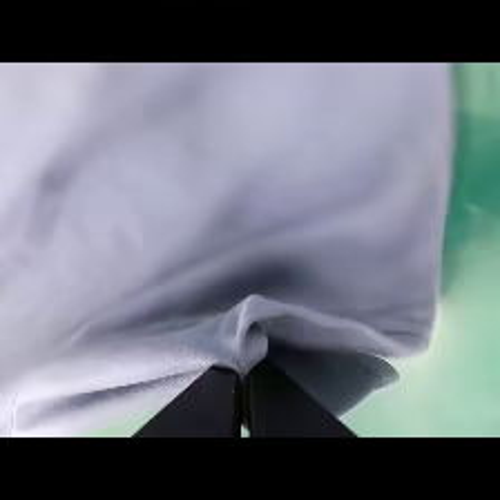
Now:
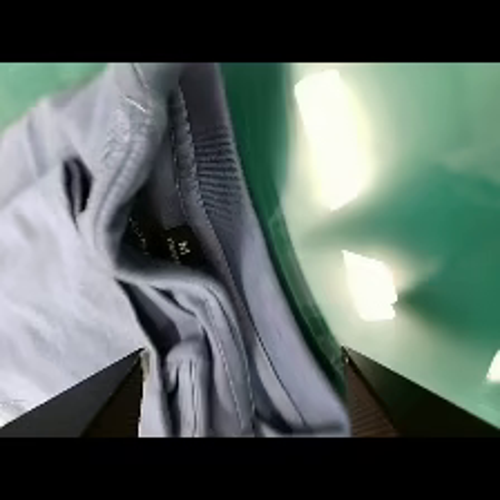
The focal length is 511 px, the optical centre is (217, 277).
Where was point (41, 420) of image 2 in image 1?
on the gripper
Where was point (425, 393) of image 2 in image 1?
on the gripper
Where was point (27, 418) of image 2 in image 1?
on the gripper
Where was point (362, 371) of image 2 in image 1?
on the gripper
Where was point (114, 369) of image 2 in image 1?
on the gripper
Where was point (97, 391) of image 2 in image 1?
on the gripper
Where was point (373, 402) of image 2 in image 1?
on the gripper
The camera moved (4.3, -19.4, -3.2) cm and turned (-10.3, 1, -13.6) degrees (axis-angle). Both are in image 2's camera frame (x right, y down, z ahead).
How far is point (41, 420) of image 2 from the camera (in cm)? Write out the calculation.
Same point in image 1: it moves with the camera, so can't triangulate
Depth by eye ~ 13.6 cm
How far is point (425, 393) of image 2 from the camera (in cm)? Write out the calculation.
Same point in image 1: it moves with the camera, so can't triangulate
Depth by eye ~ 14.9 cm
